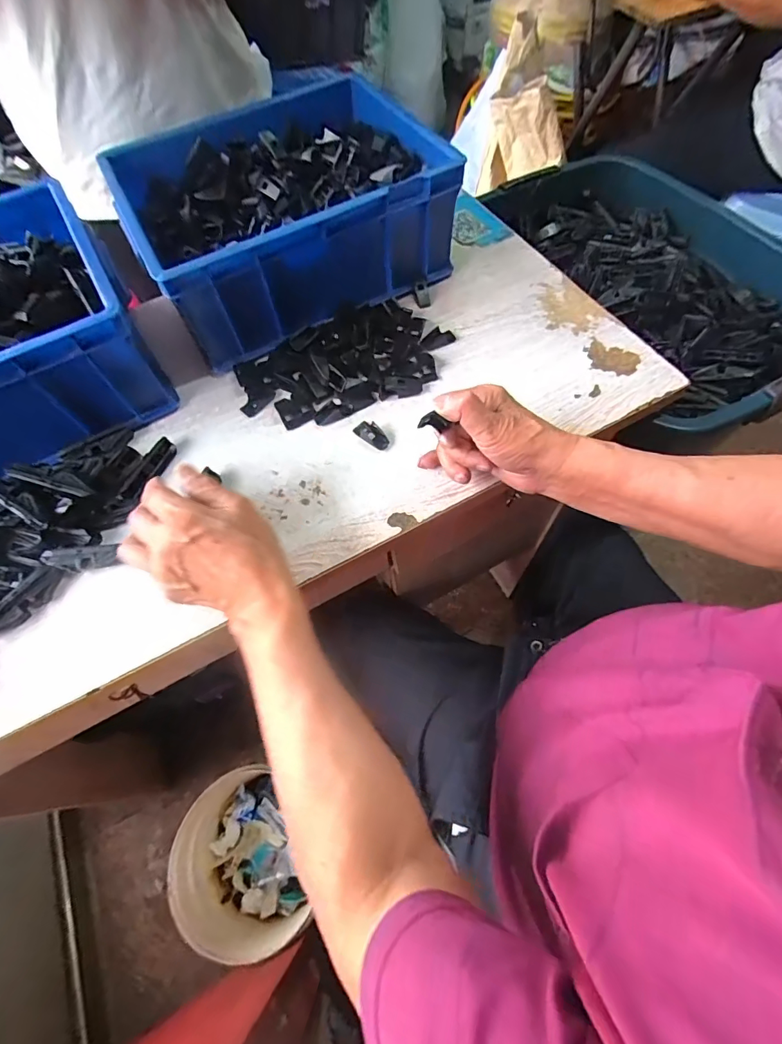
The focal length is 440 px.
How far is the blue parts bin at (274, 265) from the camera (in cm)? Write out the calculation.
Endpoints: (152, 281), (459, 153)
Real size: about 40.2 cm
Size in the image = sqrt((459 - 152)^2 + (281 - 153)^2) = 333 px
Depth = focal length * real size / size in the image = 440 * 40.2 / 333 = 53.1 cm
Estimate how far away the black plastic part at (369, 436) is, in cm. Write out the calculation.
Endpoints: (358, 424), (388, 448)
Real size: about 4.0 cm
Size in the image = sqrt((388 - 358)^2 + (448 - 424)^2) = 38 px
Depth = focal length * real size / size in the image = 440 * 4.0 / 38 = 46.3 cm
